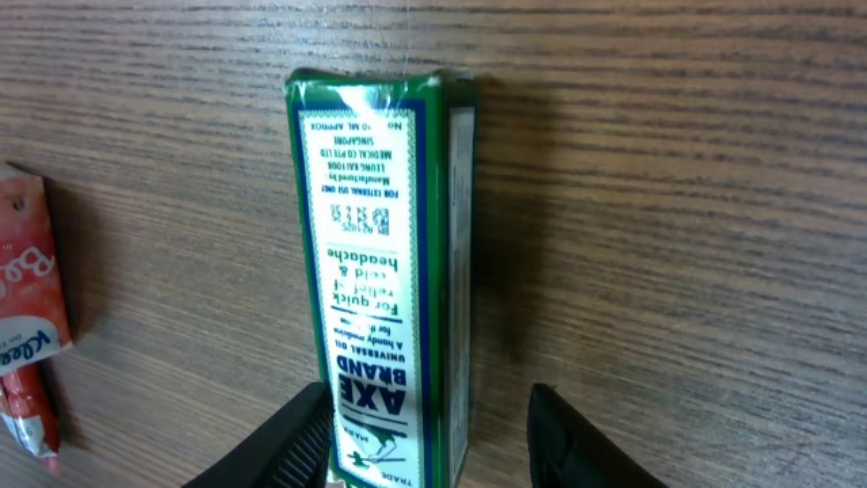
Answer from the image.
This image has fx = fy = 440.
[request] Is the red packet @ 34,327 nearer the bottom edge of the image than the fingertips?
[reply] no
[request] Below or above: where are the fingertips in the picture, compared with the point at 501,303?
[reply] below
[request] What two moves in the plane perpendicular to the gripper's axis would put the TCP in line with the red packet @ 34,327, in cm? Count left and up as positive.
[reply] (14.6, -2.4)
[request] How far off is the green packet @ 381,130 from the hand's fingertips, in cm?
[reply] 5.8
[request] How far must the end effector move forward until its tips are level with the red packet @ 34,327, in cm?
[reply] 6.1
